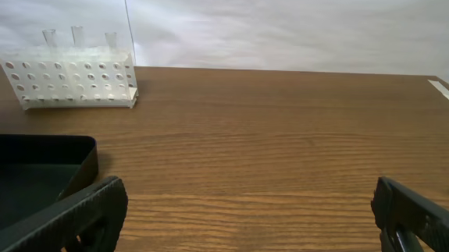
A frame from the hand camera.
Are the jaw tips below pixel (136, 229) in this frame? no
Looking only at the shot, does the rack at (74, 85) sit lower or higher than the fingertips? higher
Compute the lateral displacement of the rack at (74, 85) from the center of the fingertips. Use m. 0.308 metres to the left
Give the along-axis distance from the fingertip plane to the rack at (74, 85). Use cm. 28.7 centimetres
